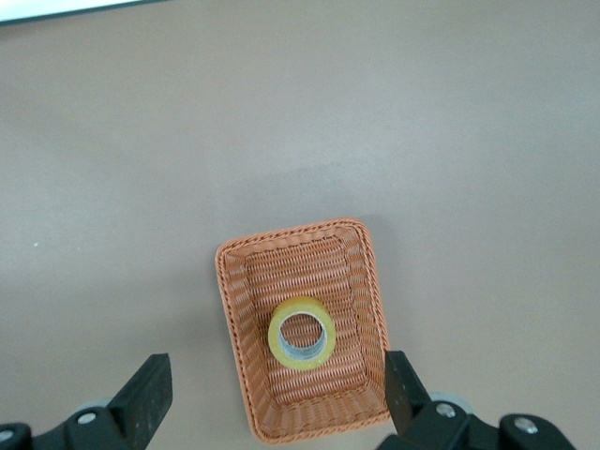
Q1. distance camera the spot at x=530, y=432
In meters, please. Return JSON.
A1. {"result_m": 0.091}

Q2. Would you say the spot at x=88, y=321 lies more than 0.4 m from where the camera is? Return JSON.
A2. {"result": true}

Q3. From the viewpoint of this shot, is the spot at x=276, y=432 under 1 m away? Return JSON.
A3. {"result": true}

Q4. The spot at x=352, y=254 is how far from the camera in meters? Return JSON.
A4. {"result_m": 0.598}

